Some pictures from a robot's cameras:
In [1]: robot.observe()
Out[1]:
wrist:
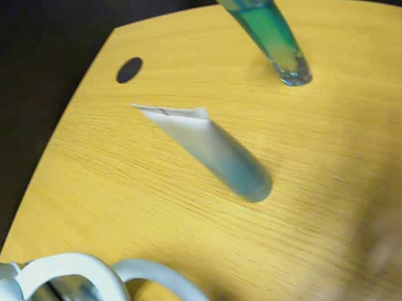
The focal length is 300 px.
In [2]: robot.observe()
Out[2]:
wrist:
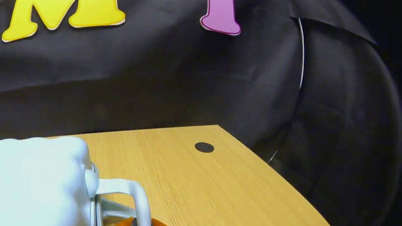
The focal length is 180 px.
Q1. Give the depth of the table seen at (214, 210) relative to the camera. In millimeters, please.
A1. 271 mm

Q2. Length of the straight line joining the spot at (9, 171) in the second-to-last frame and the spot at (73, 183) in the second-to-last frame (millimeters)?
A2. 134 mm

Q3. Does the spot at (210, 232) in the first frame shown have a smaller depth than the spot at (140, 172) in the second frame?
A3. yes

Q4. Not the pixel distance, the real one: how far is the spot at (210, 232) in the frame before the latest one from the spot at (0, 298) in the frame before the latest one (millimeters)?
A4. 184 mm

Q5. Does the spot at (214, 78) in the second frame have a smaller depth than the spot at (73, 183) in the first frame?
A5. no

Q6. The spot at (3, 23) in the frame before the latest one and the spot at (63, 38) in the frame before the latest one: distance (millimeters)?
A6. 114 mm

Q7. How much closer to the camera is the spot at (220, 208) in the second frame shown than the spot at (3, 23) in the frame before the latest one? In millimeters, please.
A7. 77 mm

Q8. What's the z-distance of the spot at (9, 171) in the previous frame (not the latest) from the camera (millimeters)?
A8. 403 mm

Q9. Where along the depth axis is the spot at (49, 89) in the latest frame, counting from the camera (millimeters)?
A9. 318 mm

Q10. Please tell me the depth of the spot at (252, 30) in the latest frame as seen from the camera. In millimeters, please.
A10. 546 mm

